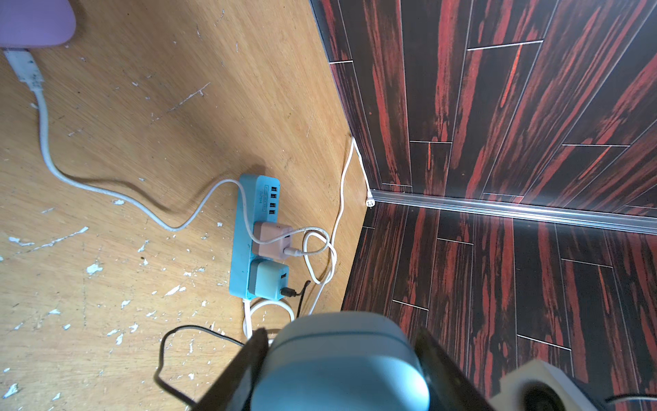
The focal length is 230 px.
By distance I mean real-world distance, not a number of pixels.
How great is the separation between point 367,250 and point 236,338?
0.581 metres

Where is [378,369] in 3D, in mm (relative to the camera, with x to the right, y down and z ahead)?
(13, 45, 69)

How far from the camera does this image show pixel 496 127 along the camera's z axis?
537 millimetres

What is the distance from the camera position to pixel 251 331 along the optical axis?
13.44 inches

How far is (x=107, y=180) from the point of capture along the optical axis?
0.612 ft

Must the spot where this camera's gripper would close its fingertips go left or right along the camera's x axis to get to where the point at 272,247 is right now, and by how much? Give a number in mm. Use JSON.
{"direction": "left", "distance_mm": 79}

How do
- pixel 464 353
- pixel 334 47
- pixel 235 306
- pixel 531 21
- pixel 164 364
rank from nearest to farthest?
pixel 164 364 < pixel 235 306 < pixel 531 21 < pixel 334 47 < pixel 464 353

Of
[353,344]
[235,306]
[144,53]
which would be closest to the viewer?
[353,344]

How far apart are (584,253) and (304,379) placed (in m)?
0.984

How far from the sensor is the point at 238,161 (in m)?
0.306

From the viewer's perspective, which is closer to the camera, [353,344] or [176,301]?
[353,344]

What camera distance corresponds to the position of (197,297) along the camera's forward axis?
273mm

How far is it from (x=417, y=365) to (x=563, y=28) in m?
0.526

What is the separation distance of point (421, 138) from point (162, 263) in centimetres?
61.7

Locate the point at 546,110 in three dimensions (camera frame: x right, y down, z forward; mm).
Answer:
(430, -188, 470)

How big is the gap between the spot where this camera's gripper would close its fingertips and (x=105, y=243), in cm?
21.4

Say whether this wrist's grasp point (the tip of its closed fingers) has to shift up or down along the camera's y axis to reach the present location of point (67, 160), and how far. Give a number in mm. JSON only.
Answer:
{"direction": "up", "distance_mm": 83}

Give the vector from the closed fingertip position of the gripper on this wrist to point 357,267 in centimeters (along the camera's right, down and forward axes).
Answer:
(7.7, 15.0, 73.9)

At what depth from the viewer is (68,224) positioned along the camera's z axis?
169mm

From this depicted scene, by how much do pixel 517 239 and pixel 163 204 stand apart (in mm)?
933

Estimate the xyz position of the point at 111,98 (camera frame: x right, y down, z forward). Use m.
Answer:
(-0.179, -0.082, 0.183)

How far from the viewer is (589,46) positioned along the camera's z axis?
36.3cm

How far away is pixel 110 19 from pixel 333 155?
0.426 m

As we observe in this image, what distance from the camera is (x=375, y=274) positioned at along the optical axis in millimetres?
809

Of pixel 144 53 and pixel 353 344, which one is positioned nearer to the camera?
pixel 353 344

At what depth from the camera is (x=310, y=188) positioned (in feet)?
1.584

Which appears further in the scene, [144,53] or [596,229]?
[596,229]
